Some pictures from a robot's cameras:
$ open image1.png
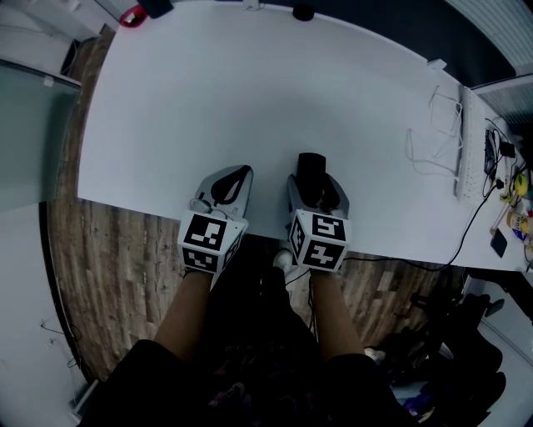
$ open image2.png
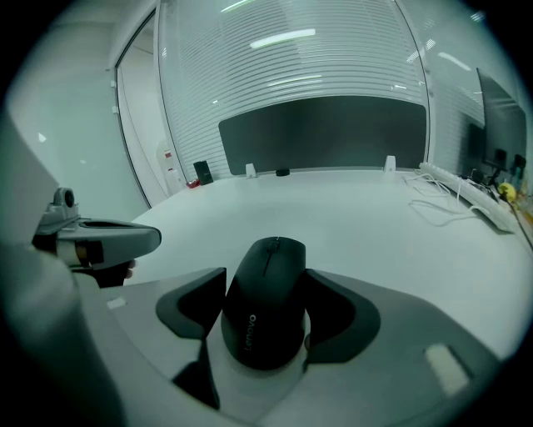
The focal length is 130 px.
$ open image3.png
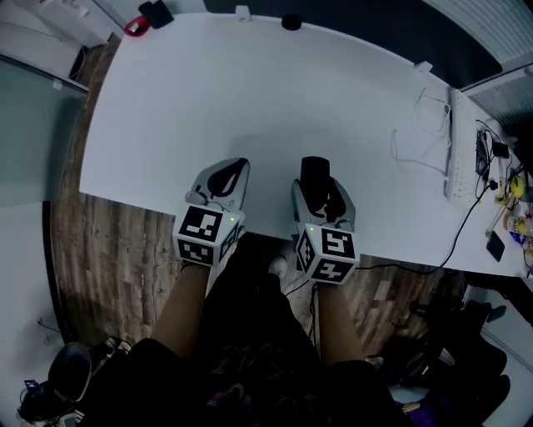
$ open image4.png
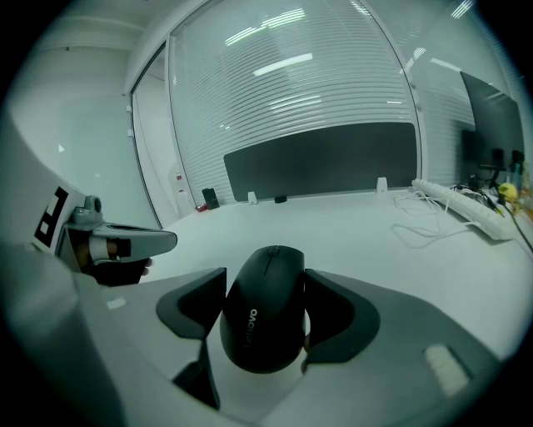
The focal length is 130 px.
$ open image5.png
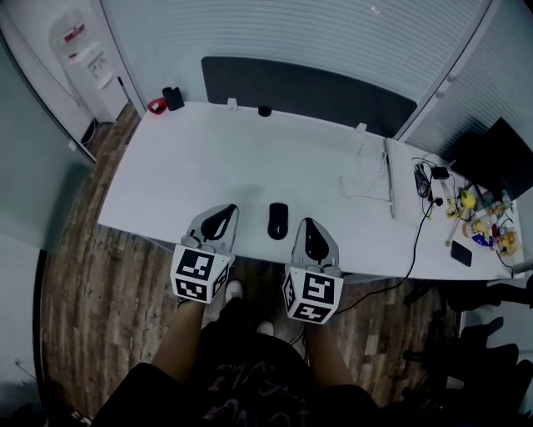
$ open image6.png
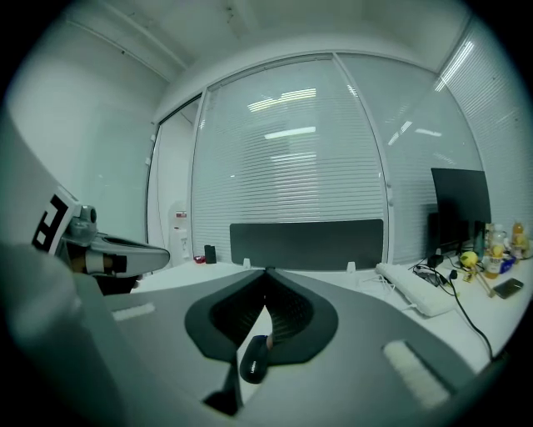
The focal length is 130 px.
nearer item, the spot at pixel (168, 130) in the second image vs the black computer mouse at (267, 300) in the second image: the black computer mouse at (267, 300) in the second image
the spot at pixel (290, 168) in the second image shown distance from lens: 18.0 in
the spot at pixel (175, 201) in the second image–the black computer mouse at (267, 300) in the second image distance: 21.5 in
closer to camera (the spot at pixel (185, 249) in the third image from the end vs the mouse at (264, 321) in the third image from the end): the mouse at (264, 321) in the third image from the end
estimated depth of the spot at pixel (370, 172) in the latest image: 20.2 in
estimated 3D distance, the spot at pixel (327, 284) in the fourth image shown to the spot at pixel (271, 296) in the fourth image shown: 1.6 in
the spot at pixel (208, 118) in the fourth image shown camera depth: 21.0 in
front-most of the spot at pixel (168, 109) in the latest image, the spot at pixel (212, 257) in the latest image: the spot at pixel (212, 257) in the latest image
